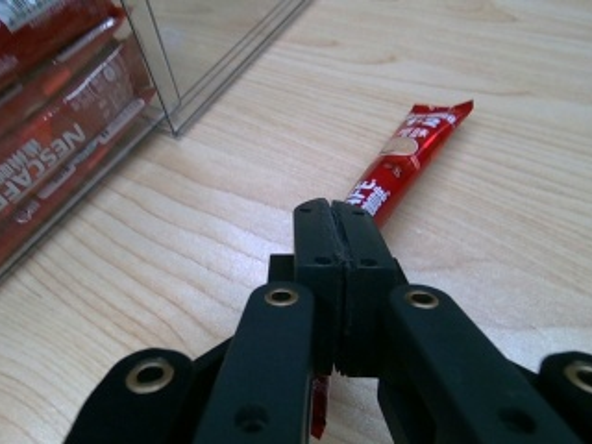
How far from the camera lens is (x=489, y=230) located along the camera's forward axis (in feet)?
0.471

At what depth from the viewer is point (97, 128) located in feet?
0.487

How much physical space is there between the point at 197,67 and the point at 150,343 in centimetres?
12.7

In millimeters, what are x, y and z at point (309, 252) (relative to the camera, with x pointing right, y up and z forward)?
(3, -6, 84)

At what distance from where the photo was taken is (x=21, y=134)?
0.411 ft

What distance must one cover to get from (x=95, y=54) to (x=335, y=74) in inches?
4.31

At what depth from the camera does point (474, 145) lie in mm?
168

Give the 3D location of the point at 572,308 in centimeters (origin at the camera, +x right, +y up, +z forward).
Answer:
(8.7, -2.7, 12.6)

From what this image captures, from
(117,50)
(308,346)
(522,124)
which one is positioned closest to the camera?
(308,346)

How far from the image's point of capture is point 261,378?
2.12 inches

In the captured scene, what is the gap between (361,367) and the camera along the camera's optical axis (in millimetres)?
82

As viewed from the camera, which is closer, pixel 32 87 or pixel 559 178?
pixel 32 87

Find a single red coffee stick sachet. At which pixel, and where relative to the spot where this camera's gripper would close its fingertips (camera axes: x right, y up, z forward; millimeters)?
[411,158], offset (33, 29, 33)

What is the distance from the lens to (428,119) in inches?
6.41

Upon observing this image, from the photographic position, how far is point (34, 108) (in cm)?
12.6

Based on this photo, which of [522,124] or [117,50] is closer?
[117,50]

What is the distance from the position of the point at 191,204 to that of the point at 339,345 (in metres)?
0.095

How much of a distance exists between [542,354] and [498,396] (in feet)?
0.277
